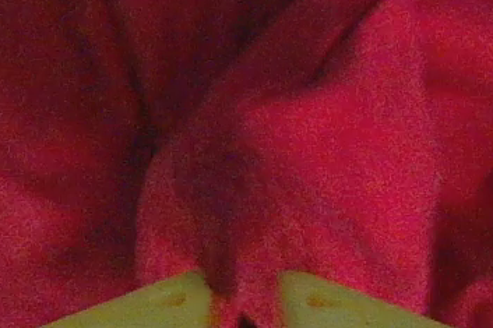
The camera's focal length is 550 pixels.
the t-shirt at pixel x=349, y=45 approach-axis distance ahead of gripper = 6.3 cm.
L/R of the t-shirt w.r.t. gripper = Right.
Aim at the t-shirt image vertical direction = Up.
